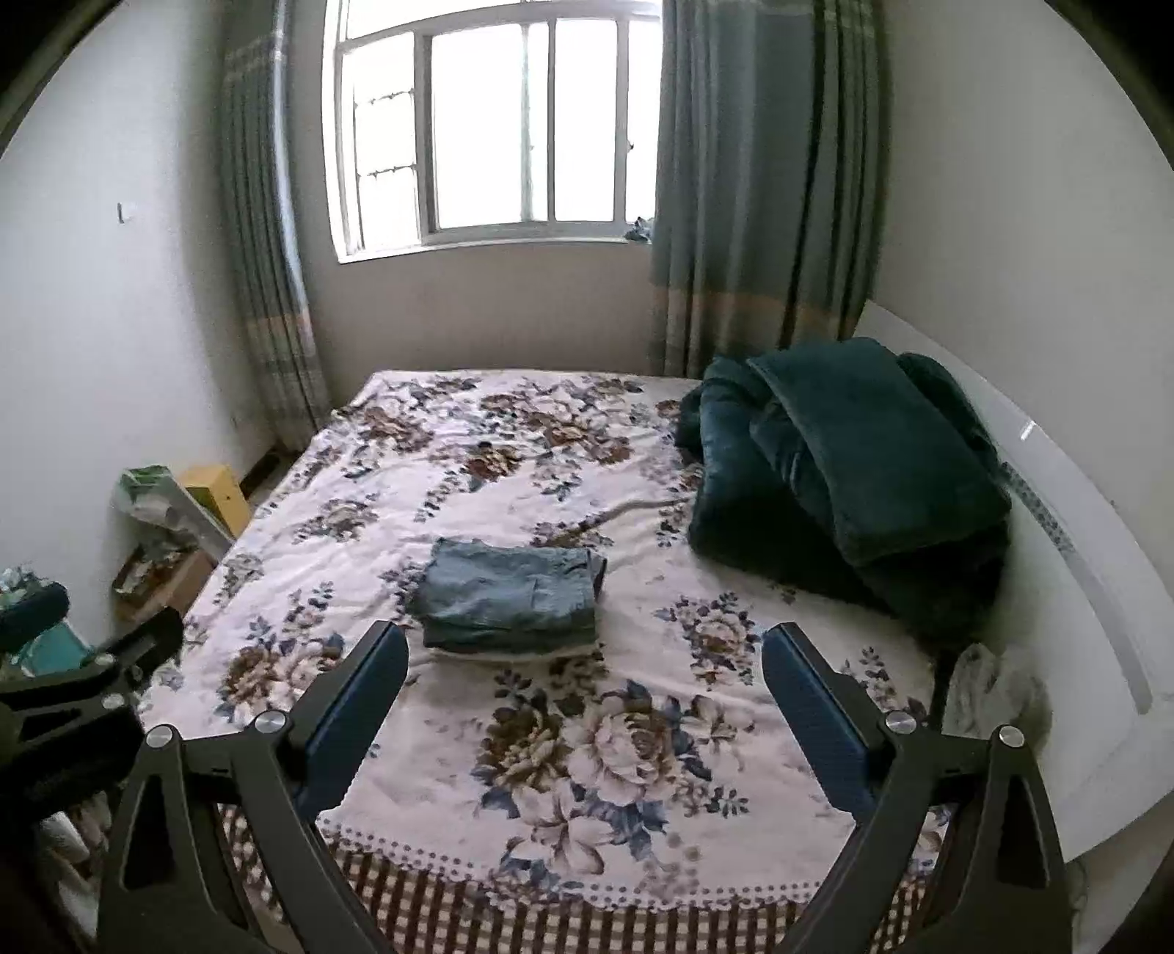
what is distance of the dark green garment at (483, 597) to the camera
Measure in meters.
0.769 m
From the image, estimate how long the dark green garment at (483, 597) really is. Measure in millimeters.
313 mm
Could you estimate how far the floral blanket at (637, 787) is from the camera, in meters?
0.610 m
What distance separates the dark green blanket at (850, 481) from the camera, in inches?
31.8 in
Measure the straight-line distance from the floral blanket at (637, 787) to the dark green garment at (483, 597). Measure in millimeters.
420 mm
